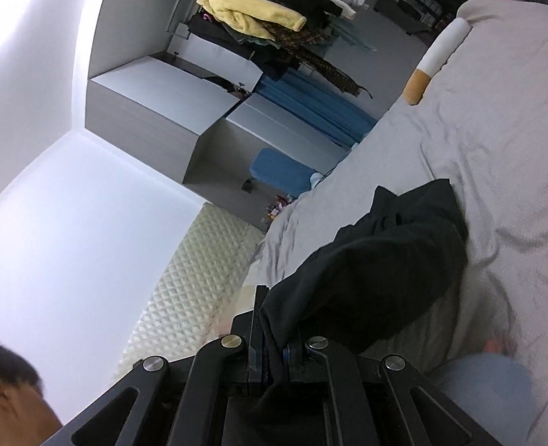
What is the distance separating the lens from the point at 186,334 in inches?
46.79

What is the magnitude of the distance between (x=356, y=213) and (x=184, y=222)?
1278 millimetres

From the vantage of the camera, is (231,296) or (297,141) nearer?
(231,296)

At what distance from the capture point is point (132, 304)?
1212mm

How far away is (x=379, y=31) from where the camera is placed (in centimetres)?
162.6

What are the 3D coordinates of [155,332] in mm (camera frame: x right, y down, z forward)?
(-623, 575, 1123)

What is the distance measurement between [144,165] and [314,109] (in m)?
1.615

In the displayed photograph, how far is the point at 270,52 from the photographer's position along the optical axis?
5.252 feet

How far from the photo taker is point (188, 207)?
1767mm

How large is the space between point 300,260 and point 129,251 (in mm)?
1085

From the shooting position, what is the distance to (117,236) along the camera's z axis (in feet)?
4.526

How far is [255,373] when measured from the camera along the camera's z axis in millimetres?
67

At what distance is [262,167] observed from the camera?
5.180ft

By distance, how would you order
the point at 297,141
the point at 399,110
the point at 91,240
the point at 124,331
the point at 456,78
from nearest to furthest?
1. the point at 456,78
2. the point at 399,110
3. the point at 124,331
4. the point at 91,240
5. the point at 297,141

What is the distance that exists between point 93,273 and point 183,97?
53.39 inches

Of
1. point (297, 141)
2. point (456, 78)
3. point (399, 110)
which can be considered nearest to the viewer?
point (456, 78)

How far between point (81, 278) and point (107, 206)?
54.1 cm

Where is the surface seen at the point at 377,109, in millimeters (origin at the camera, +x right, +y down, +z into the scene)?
(1039, -1141, 2172)

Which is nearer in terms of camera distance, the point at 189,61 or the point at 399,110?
the point at 399,110

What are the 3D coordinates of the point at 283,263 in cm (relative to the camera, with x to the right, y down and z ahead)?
(4.4, 18.2, 112.8)

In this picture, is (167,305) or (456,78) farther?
(167,305)

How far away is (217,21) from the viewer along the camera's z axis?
1.179 m

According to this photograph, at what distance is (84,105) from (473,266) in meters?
2.297
